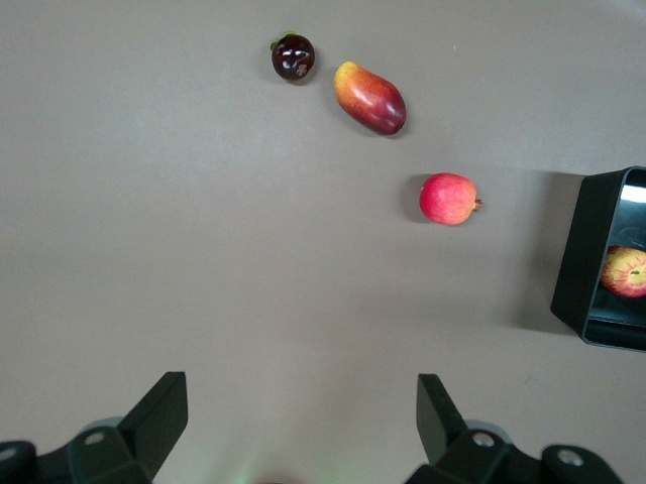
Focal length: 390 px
camera range to the spot at [355, 190] = 60.9 cm
the spot at [378, 49] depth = 57.5 cm
the spot at [560, 275] camera range = 61.2 cm
the spot at [103, 310] camera distance = 65.8 cm
range to the spot at [541, 200] = 60.2 cm
estimated depth of the spot at [94, 127] = 60.8 cm
depth at the spot at [352, 235] = 62.0 cm
